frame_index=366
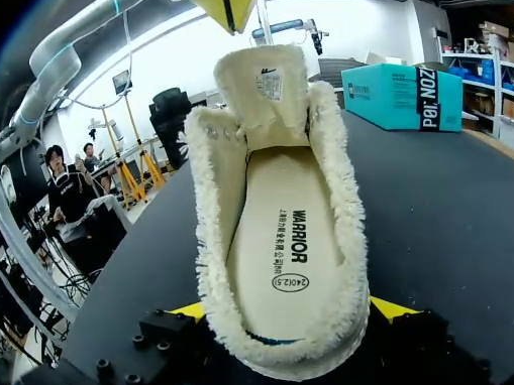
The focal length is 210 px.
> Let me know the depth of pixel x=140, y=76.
Roughly 278 centimetres from the viewpoint.
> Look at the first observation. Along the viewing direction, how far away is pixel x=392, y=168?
About 22 centimetres.
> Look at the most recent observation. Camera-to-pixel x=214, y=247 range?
About 9 centimetres from the camera.
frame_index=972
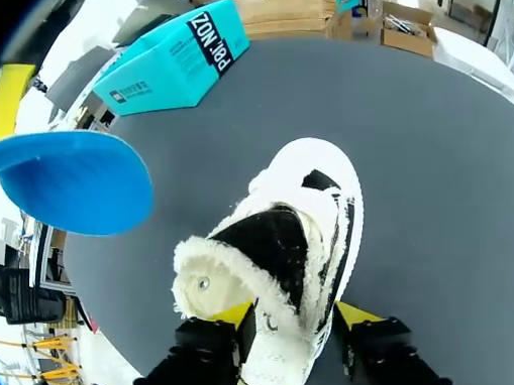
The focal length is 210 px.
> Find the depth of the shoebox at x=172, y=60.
Close to 27 centimetres.
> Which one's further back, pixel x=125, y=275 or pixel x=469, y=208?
Pixel x=125, y=275 sits farther back.
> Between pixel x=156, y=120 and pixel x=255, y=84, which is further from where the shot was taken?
I'd go with pixel x=156, y=120.
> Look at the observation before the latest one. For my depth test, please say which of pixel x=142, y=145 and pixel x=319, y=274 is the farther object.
Pixel x=142, y=145 is further away.
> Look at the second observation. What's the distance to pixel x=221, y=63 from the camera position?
It's 36 centimetres away.
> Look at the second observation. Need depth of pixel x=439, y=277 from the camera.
It's 13 centimetres away.
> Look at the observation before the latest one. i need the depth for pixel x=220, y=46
Depth: 276 centimetres.
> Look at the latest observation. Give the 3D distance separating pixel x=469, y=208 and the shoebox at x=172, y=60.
About 45 centimetres, straight-line.
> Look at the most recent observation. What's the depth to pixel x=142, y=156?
That's 36 centimetres.
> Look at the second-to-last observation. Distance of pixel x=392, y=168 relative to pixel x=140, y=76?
I'd say 388 centimetres.
